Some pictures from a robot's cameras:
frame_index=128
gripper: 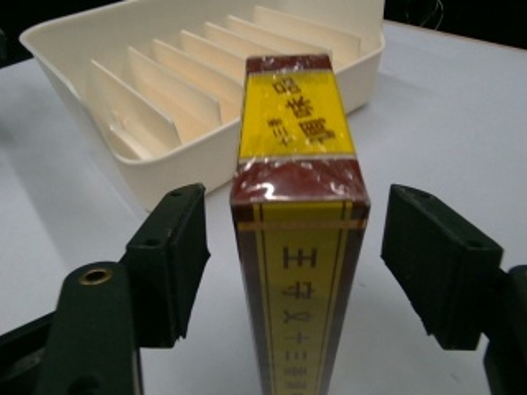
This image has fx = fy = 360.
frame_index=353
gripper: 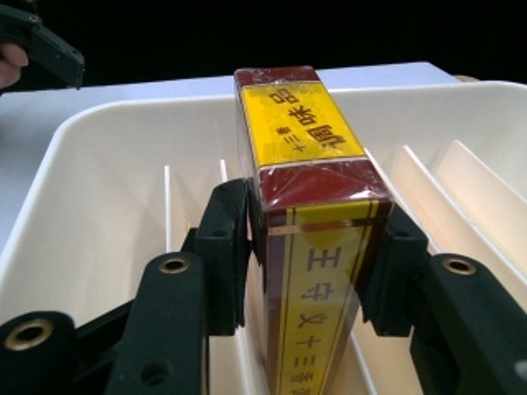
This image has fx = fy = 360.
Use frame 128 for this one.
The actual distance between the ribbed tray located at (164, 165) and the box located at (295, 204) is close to 147 mm.
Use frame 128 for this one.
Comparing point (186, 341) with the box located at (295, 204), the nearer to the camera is the box located at (295, 204).
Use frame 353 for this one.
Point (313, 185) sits 70 mm from the camera.
